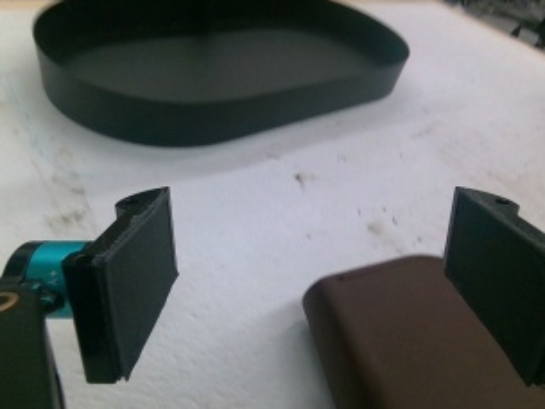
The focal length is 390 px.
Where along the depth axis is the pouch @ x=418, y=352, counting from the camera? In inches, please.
5.1 in
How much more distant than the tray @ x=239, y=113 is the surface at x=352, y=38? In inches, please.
6.3 in
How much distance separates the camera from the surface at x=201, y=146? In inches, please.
8.9 in
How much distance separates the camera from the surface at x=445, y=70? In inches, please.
15.9 in
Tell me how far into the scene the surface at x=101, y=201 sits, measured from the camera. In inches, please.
7.2 in
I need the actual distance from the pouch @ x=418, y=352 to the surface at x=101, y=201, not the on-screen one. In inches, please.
5.9 in
